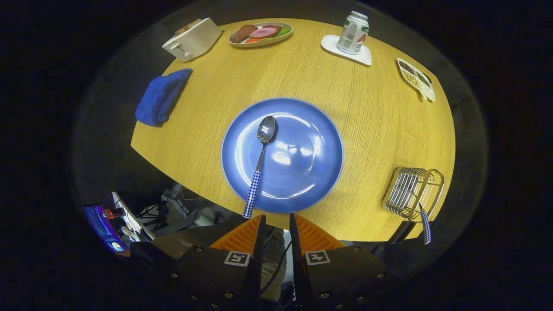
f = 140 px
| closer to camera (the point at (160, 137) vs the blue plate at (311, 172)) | blue plate at (311, 172) |
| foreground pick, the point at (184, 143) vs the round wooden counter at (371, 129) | round wooden counter at (371, 129) |
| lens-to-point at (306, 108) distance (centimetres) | 23.1 |
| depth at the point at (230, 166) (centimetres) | 24.3 |
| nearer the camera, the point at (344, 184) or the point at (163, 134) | point at (344, 184) |
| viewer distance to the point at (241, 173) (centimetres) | 25.1 |
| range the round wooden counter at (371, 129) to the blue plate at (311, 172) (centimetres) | 16.0 |
